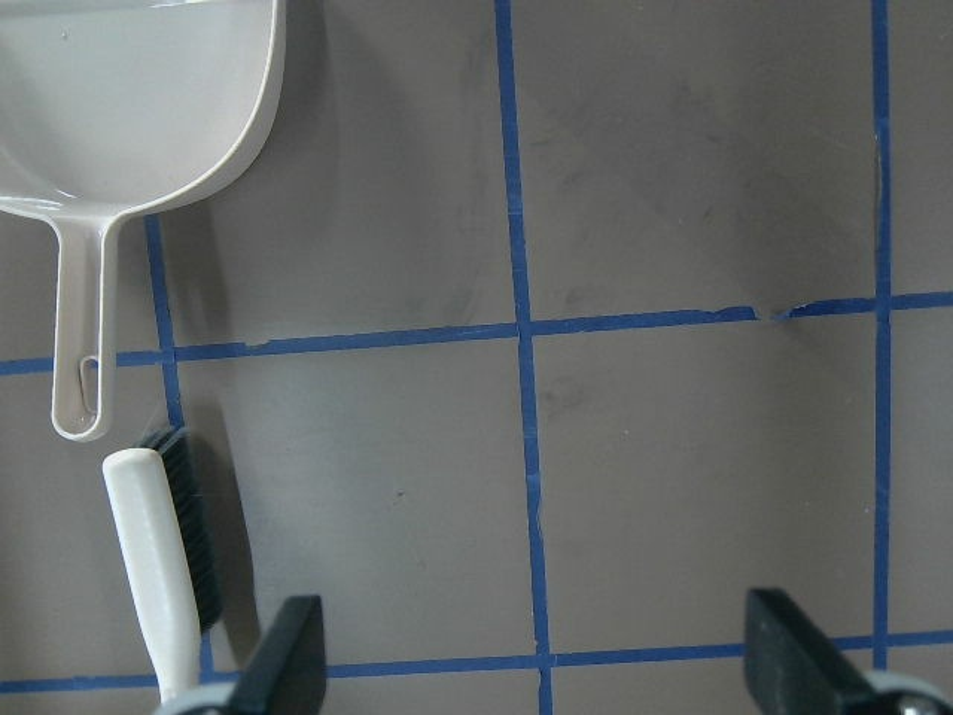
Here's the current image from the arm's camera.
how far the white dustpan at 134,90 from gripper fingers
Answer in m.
0.441 m away.

